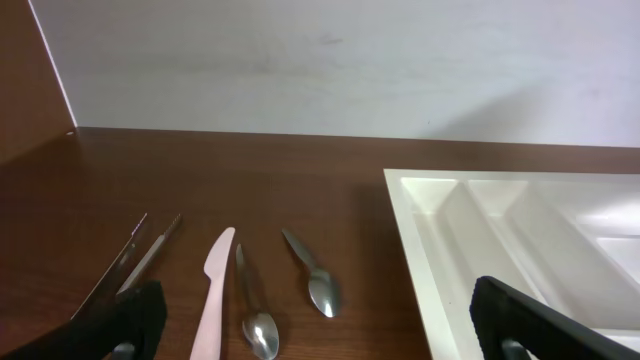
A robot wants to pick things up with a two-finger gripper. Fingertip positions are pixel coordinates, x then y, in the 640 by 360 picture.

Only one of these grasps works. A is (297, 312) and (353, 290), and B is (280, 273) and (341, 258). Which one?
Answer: A

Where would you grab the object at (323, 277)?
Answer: [[299, 305], [346, 287]]

